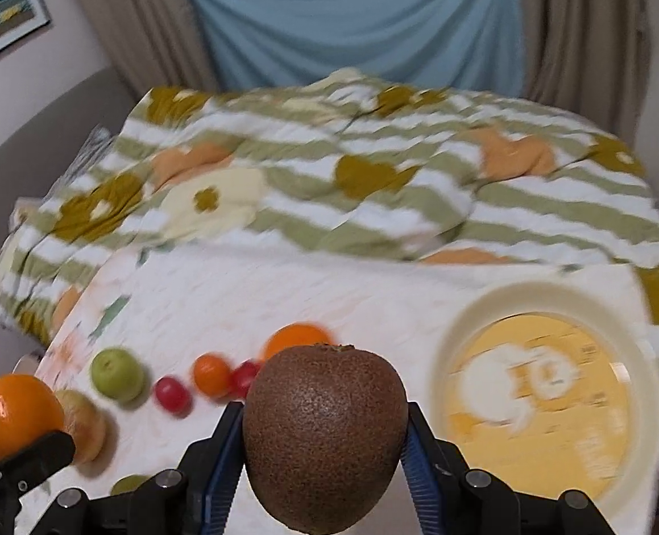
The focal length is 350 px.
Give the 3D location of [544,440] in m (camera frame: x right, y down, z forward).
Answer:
(0.154, 0.113, 0.188)

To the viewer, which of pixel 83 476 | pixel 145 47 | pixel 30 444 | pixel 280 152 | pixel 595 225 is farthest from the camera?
pixel 145 47

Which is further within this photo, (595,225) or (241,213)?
(241,213)

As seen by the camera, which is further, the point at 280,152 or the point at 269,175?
the point at 280,152

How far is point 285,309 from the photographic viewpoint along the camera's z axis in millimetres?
314

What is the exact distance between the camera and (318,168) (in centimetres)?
74.5

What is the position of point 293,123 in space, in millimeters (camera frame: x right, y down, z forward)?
(-95, -398, 895)

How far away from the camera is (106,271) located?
421 mm

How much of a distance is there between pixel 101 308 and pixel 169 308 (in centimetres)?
12.0

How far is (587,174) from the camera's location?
2.112 feet

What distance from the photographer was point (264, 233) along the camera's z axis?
66.9 centimetres

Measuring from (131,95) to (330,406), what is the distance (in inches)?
72.94

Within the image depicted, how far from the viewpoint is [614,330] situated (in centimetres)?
21.1

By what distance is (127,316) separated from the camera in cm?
35.3

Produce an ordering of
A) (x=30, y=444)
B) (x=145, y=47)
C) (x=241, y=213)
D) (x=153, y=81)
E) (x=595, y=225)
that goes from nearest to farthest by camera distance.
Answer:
(x=30, y=444) < (x=595, y=225) < (x=241, y=213) < (x=145, y=47) < (x=153, y=81)

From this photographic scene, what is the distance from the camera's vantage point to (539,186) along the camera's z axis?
0.660 meters

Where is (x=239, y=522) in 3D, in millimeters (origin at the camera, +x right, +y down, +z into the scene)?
(-64, 177, 192)

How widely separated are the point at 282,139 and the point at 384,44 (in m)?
0.734

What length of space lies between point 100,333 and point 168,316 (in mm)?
103

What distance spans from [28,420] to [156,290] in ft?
0.908

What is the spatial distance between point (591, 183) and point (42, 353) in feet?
5.996

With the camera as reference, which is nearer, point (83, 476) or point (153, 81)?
point (83, 476)

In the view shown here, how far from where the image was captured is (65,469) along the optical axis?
0.232 m
